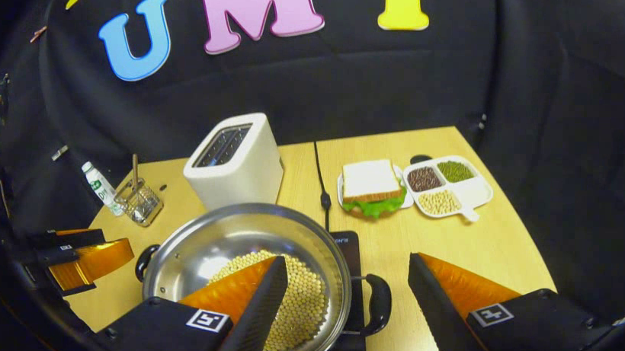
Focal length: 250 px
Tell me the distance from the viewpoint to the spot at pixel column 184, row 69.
67.0 cm
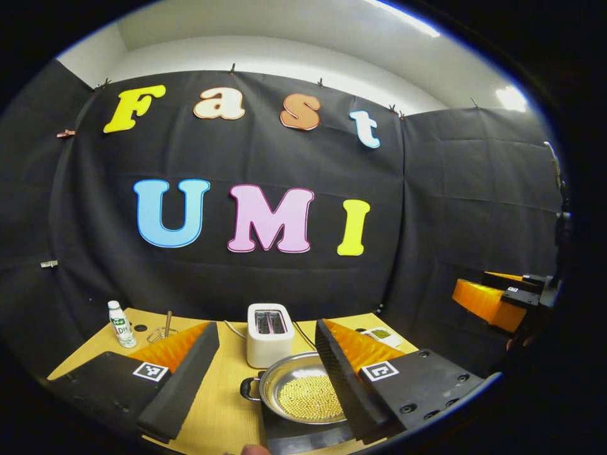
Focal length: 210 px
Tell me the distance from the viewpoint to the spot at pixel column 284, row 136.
84.7 cm
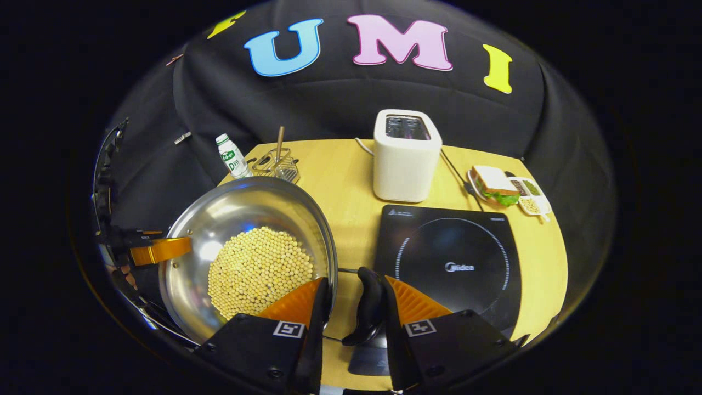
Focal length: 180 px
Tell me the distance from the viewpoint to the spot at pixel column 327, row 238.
14.0 cm
